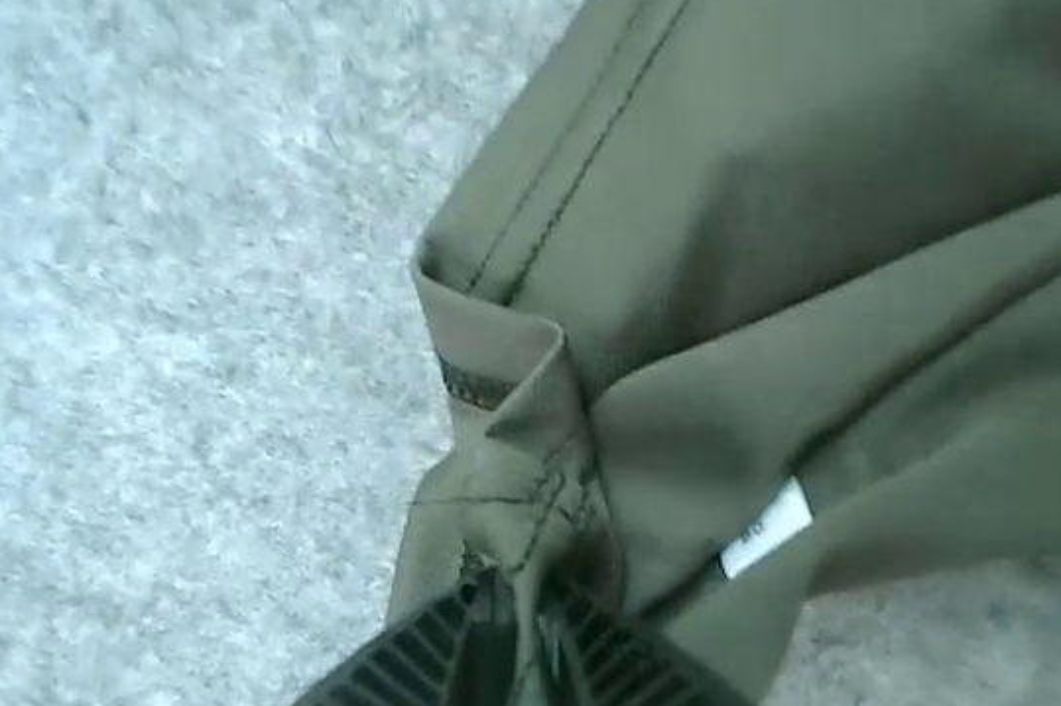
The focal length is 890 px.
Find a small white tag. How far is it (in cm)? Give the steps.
Pixel: (764, 529)
Edges: (728, 579), (804, 497)
Apparent span = √((804 - 728)² + (579 - 497)²) = 112 px
Physical span ≈ 1.8 cm
Depth = focal length · physical span / apparent span = 890 · 1.8 / 112 = 14.3 cm
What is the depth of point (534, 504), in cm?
12.9
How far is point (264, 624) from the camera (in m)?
0.169
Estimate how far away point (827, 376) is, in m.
0.135
